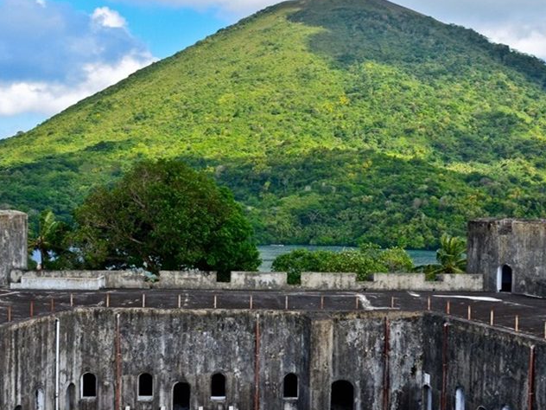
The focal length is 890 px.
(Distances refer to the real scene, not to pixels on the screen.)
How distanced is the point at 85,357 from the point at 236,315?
14.8 ft

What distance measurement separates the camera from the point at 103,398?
25870 mm

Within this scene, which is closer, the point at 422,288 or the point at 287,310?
the point at 287,310

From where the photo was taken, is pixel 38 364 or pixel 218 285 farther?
pixel 218 285

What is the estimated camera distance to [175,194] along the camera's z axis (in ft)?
123

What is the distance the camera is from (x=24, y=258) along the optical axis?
32.3 m

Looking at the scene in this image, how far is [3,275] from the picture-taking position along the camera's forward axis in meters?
31.8

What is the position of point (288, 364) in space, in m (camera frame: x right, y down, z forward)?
(0.46, 4.62, 25.81)

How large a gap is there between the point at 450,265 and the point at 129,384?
71.8 feet

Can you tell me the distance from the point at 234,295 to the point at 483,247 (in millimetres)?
9197

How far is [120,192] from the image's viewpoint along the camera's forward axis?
38552mm

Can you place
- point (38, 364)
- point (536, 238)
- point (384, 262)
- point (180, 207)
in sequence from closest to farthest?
point (38, 364) → point (536, 238) → point (180, 207) → point (384, 262)

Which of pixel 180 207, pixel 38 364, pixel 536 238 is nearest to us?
pixel 38 364

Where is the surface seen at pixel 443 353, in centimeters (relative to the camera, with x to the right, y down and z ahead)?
(474, 411, 2469)

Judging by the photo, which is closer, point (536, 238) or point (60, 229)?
point (536, 238)

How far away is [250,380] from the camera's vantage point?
1017 inches

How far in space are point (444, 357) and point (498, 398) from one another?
9.50ft

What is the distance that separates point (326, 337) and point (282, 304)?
3.04m

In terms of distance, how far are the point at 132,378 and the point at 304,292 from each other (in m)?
7.61

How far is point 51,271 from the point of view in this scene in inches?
1258

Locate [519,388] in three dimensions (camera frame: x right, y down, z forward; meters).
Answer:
(5.83, 4.34, 20.99)

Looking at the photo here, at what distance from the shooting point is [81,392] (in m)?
25.9

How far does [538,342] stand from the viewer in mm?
20536
